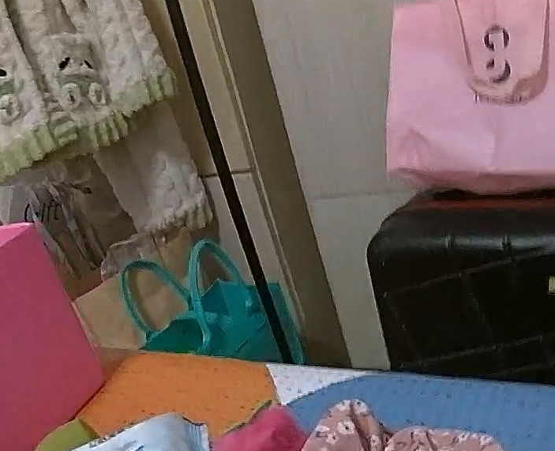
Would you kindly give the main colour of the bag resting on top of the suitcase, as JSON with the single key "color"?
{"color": "pink"}

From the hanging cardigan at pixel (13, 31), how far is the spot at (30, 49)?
0.051 m

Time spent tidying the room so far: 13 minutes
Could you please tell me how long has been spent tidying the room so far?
So far, 13 minutes have been spent tidying the room.

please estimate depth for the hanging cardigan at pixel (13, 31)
0.965 m

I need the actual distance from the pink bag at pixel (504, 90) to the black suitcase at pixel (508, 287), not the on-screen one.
0.255 m

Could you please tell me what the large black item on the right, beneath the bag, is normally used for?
Carrying belongings when travelling

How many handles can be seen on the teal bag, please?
Two handles

